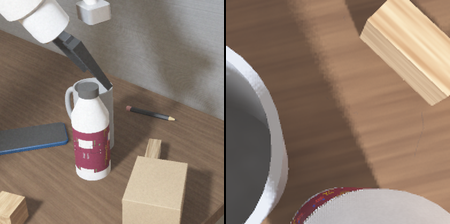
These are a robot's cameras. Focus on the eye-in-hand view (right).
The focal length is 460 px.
Prompt: From this vantage point, how far off is the point at (x=296, y=13)? Reply in plain English.
Response: The point at (x=296, y=13) has a depth from the camera of 24.1 centimetres.

Prompt: Estimate the distance from the camera to the block at (x=417, y=48). Reply in plain English.
Response: The block at (x=417, y=48) appears at a camera distance of 21.8 centimetres.

Prompt: How far back from the lens is the point at (x=376, y=20)? Reply in plain English.
Response: The distance from the camera to the point at (x=376, y=20) is 21.8 centimetres.

Prompt: Measure how far the point at (x=243, y=36) and the block at (x=417, y=48) are from each other. Reply in plain English.
Response: A string stretched from the point at (x=243, y=36) to the block at (x=417, y=48) would measure 8.7 centimetres.

